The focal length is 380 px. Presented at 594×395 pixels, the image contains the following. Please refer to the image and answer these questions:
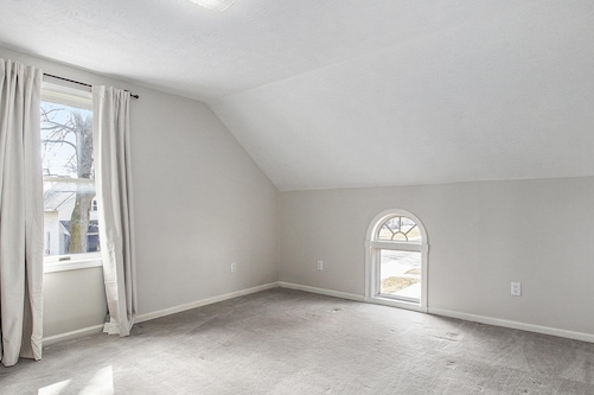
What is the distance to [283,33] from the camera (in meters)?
2.69

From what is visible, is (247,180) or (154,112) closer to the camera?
(154,112)

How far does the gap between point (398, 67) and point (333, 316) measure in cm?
248

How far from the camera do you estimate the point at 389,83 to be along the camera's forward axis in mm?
3275

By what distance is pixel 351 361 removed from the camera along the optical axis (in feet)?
9.33

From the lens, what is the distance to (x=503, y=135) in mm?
3355

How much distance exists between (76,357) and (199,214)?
193 cm

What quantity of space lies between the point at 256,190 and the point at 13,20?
3179 mm

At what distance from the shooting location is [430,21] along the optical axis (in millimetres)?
2553

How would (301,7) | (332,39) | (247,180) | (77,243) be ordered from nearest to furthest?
(301,7) < (332,39) < (77,243) < (247,180)

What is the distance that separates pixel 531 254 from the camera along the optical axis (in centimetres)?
362

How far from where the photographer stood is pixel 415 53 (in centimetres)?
293

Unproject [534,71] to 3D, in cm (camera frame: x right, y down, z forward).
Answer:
(165, -87, 278)

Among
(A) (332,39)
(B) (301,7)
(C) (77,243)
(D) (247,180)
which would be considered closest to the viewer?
(B) (301,7)

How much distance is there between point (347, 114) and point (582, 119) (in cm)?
185

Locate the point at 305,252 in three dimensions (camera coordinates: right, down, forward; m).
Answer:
(0.10, 0.75, 5.23)

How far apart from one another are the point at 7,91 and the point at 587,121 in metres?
4.36

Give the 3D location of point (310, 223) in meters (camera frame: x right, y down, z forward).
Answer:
(0.17, 0.36, 5.20)

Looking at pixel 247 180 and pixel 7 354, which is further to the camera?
pixel 247 180

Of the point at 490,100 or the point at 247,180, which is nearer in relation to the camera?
the point at 490,100

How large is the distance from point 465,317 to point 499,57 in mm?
2488

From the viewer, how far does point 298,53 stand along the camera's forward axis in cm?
305

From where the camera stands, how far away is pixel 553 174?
3.55 meters
